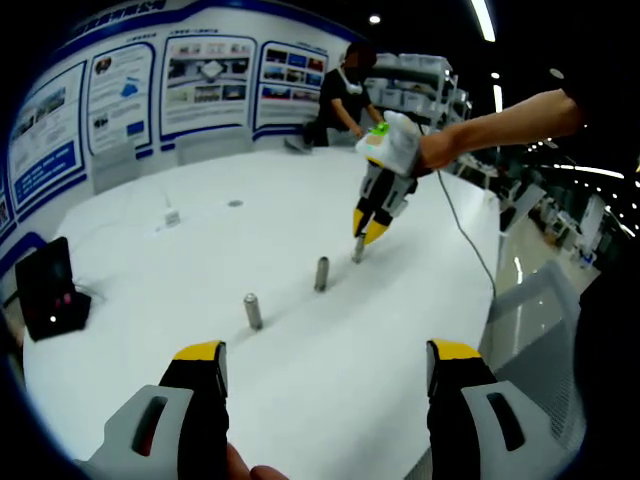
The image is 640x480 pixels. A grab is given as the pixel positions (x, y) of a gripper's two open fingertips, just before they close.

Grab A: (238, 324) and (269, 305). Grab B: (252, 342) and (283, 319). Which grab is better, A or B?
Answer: A

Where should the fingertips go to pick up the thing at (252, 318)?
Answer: [[238, 316], [268, 311]]

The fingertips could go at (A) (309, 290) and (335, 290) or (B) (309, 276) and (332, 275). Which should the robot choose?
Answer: B

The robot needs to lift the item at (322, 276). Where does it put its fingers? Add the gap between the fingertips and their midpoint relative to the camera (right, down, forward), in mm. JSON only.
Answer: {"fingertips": [[312, 270], [331, 281]], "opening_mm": 33, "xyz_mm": [-2, 44, 297]}

